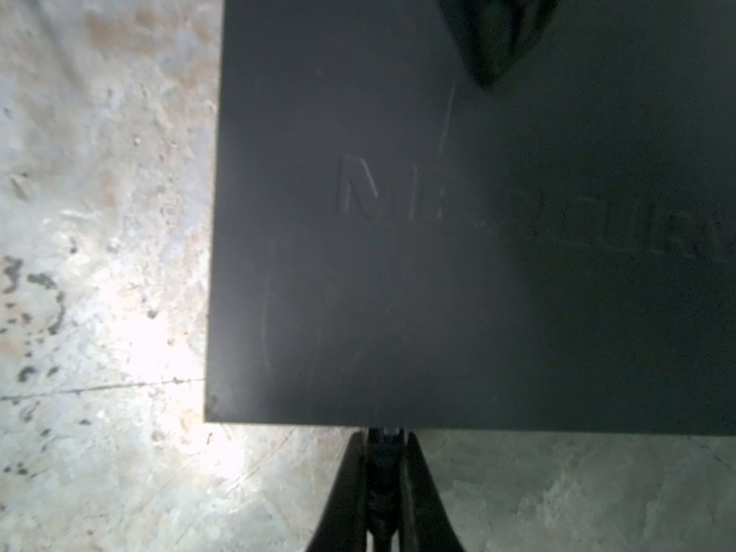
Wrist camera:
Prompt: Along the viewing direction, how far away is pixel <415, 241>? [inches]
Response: Roughly 3.0 inches.

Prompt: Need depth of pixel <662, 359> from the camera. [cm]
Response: It's roughly 8.3 centimeters from the lens.

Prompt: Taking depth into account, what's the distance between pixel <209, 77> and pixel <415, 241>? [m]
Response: Around 0.069 meters.

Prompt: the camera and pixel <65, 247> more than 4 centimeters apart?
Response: Yes

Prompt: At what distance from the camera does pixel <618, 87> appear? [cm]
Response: 7.5 centimeters, roughly.

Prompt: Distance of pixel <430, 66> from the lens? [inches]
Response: Around 2.8 inches.

